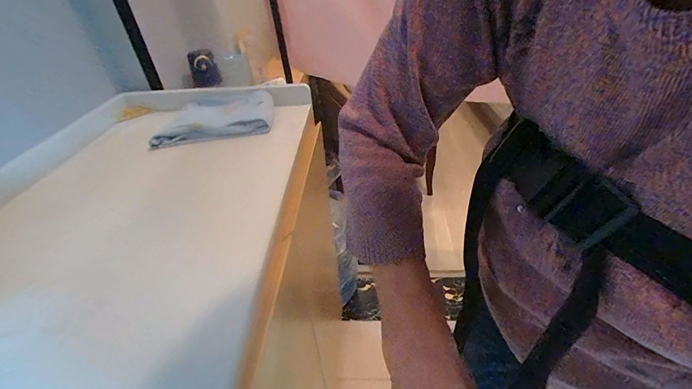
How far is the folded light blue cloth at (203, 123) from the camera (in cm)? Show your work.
Endpoints: (149, 139), (273, 121)
Real size ≈ 23.1 cm
Size in the image = sqrt((273 - 149)^2 + (139 - 121)^2) = 125 px
Focal length ≈ 330 px
Depth = focal length * real size / size in the image = 330 * 23.1 / 125 = 61.0 cm
